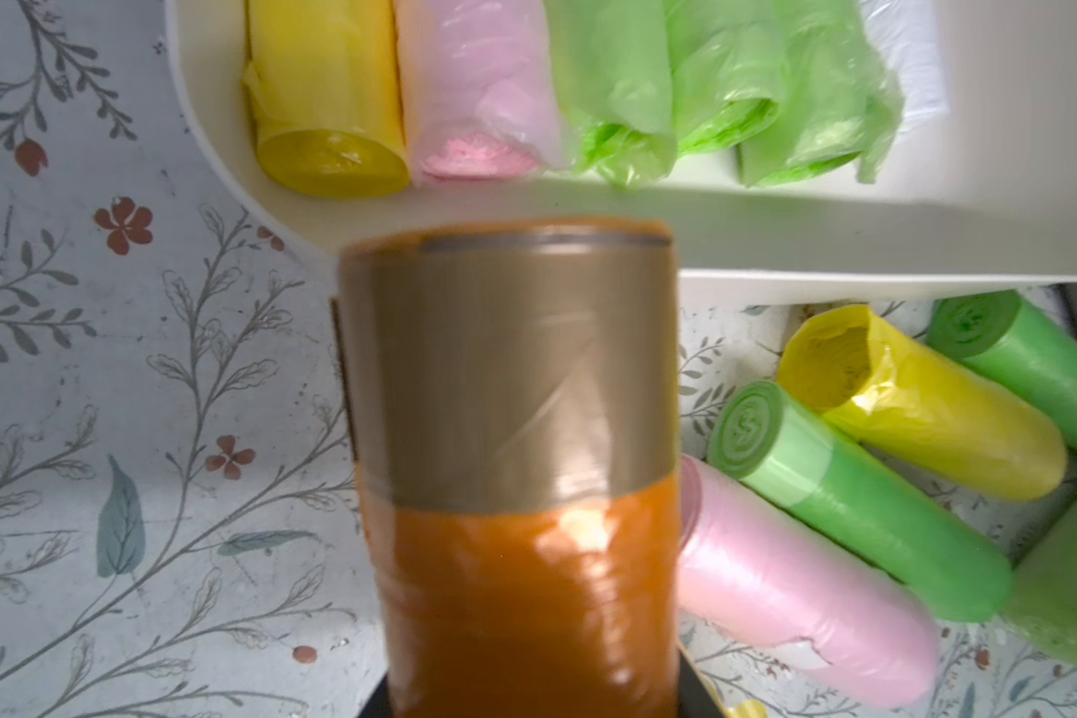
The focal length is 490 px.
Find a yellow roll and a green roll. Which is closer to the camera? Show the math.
Yellow roll: at (323, 74), depth ≈ 14.0 cm
Green roll: at (773, 447), depth ≈ 18.8 cm
Comparison: 14.0 < 18.8
Answer: yellow roll
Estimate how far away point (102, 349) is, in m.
0.16
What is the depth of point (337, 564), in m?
0.18
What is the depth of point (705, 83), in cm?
18.1
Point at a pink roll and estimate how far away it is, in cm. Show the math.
Location: (768, 578)
Opposite edges: (760, 648), (827, 539)
Apparent span = √((827 - 760)² + (648 - 539)²) = 128 px
Real span ≈ 4.7 cm
Depth = focal length × real span / apparent span = 490 × 4.7 / 128 = 18.0 cm
